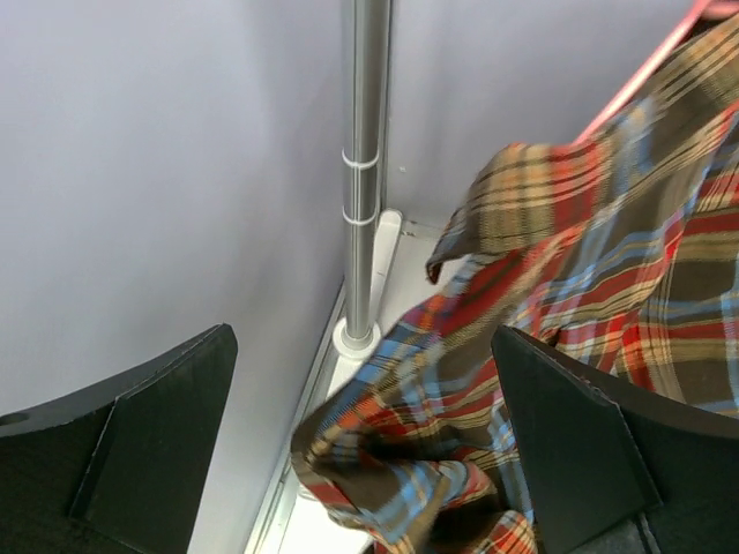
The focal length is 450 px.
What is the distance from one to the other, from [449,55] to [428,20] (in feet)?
0.121

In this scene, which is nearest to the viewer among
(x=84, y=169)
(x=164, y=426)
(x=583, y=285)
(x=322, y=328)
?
(x=164, y=426)

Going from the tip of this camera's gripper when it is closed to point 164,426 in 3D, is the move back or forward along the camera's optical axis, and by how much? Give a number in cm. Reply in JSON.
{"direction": "back", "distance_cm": 5.1}

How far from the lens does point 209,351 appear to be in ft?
0.412

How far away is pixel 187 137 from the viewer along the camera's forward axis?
0.202 metres

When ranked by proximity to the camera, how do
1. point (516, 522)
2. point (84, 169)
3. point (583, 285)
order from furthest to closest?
point (516, 522) → point (583, 285) → point (84, 169)

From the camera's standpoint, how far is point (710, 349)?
1.324 feet

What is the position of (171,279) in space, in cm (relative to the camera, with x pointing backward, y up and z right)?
(-21.9, 0.1, -9.7)

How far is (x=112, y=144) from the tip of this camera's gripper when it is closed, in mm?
114

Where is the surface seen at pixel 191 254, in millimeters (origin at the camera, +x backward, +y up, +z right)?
(-230, 14, -92)

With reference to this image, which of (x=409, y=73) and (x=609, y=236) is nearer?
(x=609, y=236)

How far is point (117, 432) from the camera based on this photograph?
80 mm

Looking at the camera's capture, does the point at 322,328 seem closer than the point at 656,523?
No

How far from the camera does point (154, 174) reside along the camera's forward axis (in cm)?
18.6

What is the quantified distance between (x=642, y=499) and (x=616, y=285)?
245 millimetres

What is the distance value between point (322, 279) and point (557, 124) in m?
0.284

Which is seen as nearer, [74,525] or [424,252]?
[74,525]

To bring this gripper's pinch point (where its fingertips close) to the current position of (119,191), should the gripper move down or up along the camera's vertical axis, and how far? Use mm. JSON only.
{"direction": "up", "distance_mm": 54}

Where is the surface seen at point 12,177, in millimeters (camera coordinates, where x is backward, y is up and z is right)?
(-128, 30, -103)

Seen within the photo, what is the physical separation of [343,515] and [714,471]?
19.9 centimetres

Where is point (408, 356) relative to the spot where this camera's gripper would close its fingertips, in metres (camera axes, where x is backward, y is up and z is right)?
(-0.043, -0.013, 0.018)

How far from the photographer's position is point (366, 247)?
33.7cm

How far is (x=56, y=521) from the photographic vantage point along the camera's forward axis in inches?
2.63

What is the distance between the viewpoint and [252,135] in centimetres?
25.8

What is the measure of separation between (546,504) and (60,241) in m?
0.167

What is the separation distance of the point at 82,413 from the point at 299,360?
41.8 centimetres

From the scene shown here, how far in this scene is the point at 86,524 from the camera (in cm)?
7.2
